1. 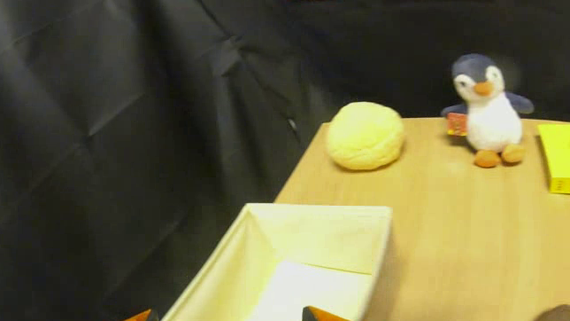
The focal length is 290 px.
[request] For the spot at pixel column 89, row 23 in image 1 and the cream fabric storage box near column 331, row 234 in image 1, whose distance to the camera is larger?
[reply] the spot at pixel column 89, row 23 in image 1
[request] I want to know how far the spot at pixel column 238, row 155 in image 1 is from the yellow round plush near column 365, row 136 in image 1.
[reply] around 519 mm
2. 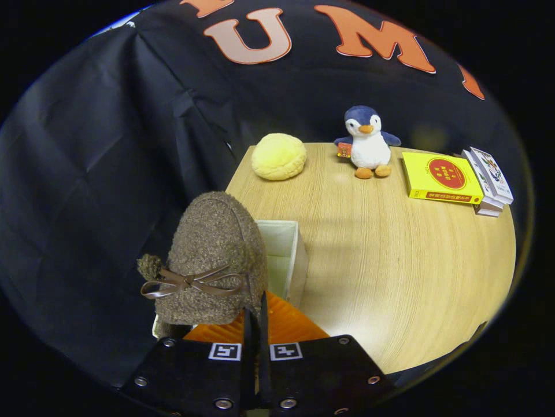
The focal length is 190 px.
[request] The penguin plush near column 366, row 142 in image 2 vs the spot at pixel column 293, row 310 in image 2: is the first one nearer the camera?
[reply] no
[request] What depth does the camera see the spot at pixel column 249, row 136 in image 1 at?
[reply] around 997 mm
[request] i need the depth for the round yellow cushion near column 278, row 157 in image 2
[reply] around 513 mm
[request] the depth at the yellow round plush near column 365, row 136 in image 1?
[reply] around 570 mm
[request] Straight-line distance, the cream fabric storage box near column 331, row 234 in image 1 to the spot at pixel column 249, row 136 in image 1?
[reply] around 681 mm
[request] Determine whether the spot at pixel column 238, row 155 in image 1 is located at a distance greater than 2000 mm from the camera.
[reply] no
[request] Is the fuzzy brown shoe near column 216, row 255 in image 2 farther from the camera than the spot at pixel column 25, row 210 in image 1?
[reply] no
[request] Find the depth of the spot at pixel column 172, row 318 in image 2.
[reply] around 90 mm
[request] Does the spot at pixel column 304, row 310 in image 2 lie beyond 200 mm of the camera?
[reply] yes
